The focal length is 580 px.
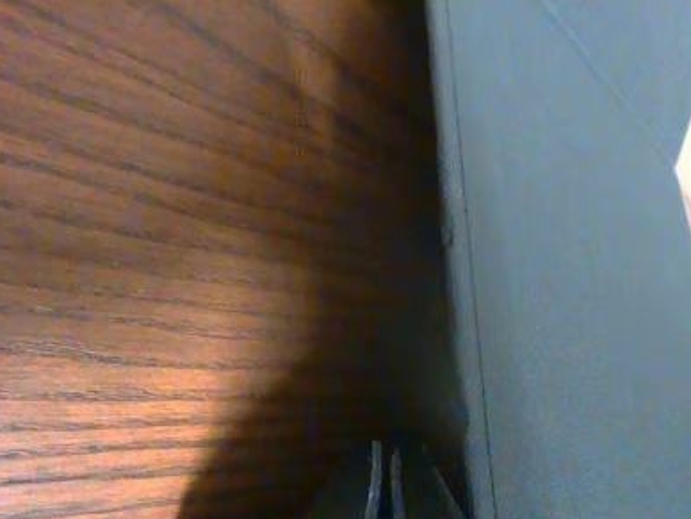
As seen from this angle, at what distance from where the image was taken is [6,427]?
0.104m

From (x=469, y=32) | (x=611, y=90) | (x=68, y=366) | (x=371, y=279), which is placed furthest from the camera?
(x=611, y=90)

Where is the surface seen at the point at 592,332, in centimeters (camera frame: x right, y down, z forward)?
(6.4, 1.9, 14.5)

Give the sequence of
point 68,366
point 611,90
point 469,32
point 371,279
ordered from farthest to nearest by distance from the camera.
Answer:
point 611,90, point 371,279, point 469,32, point 68,366

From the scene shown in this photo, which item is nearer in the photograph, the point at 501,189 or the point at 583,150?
the point at 501,189

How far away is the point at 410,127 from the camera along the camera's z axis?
0.502 feet

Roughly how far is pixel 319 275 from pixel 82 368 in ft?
0.186

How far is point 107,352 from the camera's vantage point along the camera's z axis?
4.46 inches

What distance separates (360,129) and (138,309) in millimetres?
66

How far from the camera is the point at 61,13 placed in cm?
9.5

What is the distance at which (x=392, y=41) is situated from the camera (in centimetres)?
14.2

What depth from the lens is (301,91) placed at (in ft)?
0.422

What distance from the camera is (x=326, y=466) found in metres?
0.161

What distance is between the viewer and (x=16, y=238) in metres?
0.099

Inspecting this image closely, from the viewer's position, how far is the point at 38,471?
11.0 cm

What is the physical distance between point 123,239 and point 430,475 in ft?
0.230

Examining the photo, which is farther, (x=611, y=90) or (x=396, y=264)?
(x=611, y=90)

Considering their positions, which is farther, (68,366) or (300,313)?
(300,313)

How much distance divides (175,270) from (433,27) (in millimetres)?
74

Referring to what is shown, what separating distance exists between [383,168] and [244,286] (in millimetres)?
48

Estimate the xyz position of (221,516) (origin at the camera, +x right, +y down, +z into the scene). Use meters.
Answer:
(-0.030, 0.062, 0.141)

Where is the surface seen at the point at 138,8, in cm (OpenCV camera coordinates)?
(-3.6, -4.4, 10.3)

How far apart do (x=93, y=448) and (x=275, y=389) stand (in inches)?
1.67
